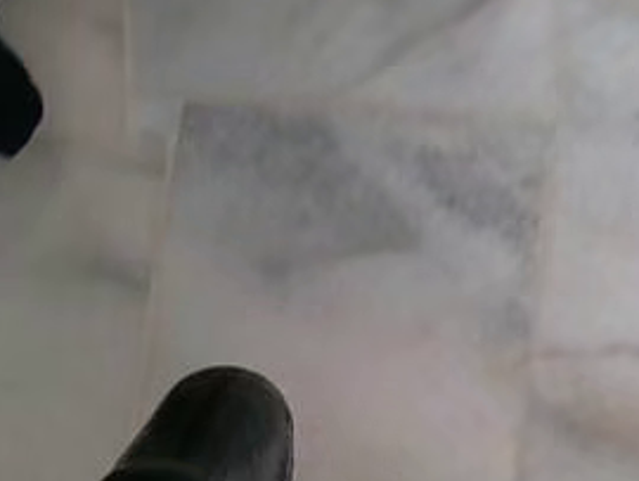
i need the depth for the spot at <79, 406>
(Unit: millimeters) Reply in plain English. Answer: Looks like 697 millimeters.
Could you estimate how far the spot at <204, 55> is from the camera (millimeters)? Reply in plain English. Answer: Roughly 715 millimeters.
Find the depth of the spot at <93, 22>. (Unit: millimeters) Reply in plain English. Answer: Around 744 millimeters.
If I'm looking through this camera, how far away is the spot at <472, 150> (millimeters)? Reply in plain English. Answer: Estimated at 653 millimeters.
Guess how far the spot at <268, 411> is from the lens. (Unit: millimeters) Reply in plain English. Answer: Around 98 millimeters.
